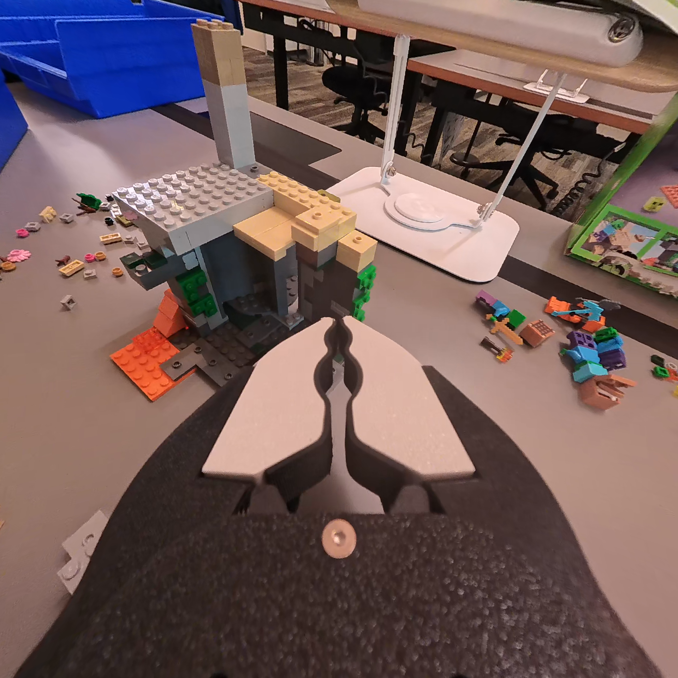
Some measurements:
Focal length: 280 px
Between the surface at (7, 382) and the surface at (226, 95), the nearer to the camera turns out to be the surface at (226, 95).
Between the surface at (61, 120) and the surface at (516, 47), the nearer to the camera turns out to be the surface at (516, 47).
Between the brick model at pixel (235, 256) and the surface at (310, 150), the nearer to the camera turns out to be the brick model at pixel (235, 256).
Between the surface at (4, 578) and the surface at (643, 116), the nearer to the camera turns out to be the surface at (4, 578).
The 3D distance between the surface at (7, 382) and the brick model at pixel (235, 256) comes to 6.3 inches.
